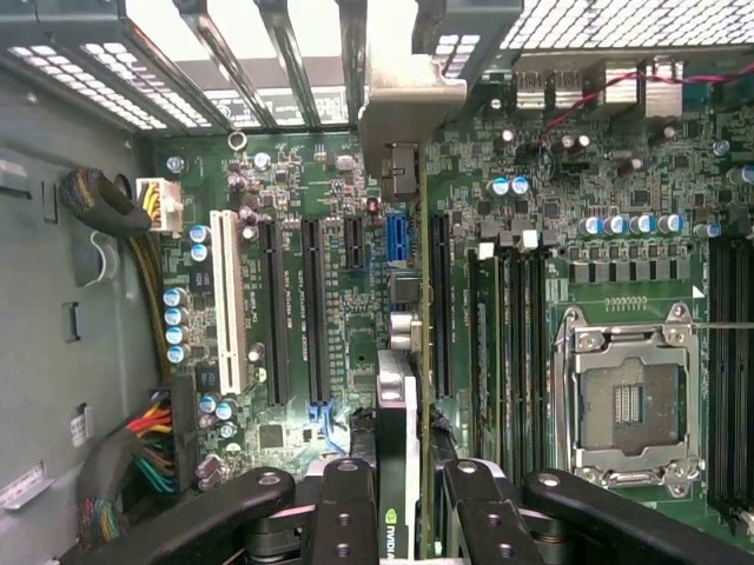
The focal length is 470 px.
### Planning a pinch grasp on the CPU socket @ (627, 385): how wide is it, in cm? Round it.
8cm

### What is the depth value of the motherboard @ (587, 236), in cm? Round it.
23cm

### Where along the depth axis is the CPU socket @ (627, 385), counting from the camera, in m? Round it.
0.23m

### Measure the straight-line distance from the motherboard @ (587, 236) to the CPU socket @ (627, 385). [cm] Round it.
8cm

